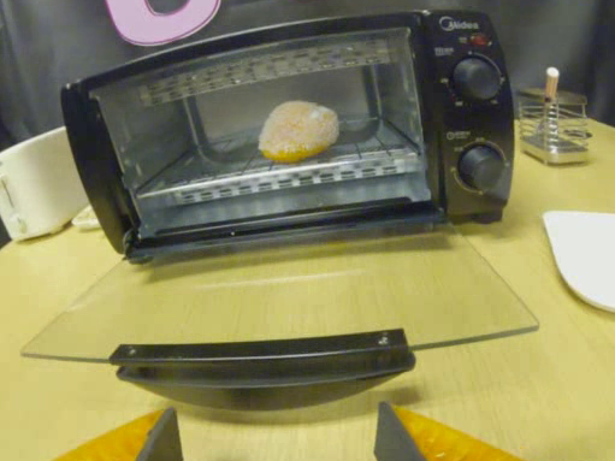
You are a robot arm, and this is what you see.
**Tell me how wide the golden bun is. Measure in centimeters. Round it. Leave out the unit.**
7

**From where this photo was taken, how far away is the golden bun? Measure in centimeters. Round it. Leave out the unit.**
32

